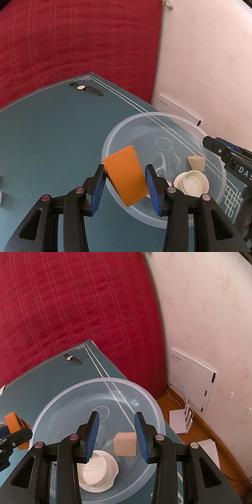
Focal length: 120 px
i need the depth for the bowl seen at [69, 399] 226mm
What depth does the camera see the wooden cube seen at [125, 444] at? 141mm
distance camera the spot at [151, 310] 680mm
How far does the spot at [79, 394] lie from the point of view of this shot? 234mm
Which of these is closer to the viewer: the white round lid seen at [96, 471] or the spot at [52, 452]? the spot at [52, 452]
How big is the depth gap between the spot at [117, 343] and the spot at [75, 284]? 254mm
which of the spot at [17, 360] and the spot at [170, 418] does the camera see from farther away the spot at [170, 418]
